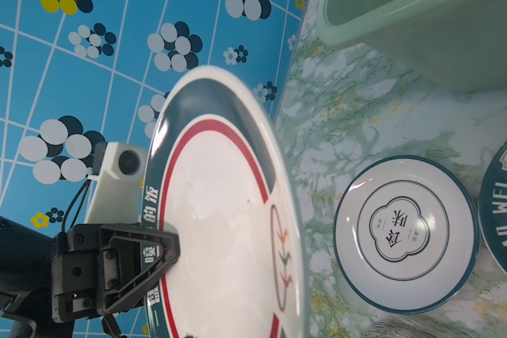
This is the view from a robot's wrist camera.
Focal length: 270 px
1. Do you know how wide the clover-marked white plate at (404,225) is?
0.172m
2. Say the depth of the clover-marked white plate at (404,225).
0.336m
